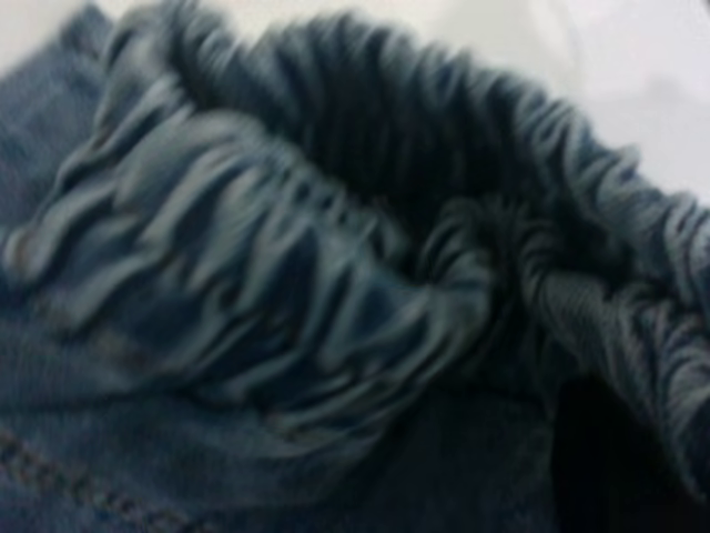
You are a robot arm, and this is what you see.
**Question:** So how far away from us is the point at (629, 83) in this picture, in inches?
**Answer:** 12.0 in

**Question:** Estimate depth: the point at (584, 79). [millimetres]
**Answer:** 289 mm

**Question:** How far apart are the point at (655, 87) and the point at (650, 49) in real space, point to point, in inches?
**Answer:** 0.8 in

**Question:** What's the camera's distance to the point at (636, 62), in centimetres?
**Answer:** 31.1 cm

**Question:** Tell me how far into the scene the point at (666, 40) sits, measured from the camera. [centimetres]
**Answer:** 32.6 cm

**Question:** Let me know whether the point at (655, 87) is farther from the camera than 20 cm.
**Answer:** Yes

